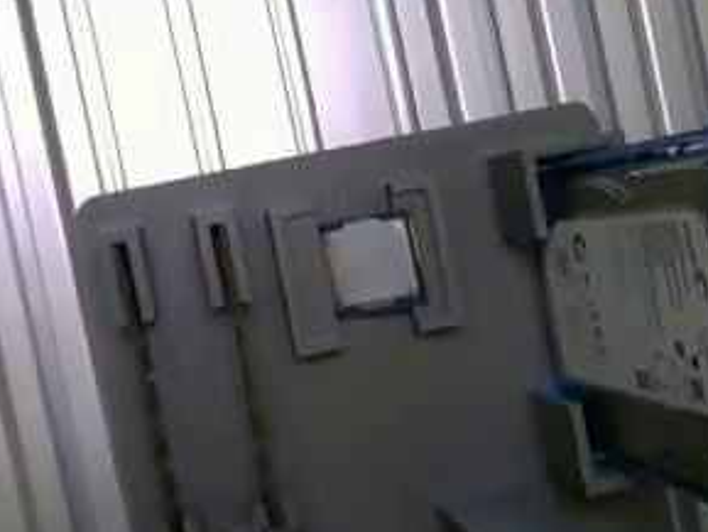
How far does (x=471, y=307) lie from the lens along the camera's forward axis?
0.387 m

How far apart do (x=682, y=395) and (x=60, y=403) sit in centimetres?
21.9

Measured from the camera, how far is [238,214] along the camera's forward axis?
369 millimetres

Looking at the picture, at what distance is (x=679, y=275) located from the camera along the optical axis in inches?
11.50

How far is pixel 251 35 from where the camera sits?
37.7 centimetres

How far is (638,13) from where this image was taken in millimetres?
408

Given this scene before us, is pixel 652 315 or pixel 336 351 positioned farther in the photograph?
pixel 336 351

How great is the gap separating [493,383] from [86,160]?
0.180 metres

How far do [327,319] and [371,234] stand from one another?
0.119 feet

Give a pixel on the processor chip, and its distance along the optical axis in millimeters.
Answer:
(371, 266), 372 millimeters

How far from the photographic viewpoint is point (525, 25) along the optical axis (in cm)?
39.6

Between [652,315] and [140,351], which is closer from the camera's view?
[652,315]

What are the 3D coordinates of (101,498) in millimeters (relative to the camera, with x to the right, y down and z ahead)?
(-98, 91, 369)

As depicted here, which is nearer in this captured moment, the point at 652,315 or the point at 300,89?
the point at 652,315

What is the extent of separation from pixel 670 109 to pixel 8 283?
270 millimetres

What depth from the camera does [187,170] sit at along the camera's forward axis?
0.373 metres

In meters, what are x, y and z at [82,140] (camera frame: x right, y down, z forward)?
(-0.106, -0.049, 0.366)

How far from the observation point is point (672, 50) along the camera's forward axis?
40.8 centimetres
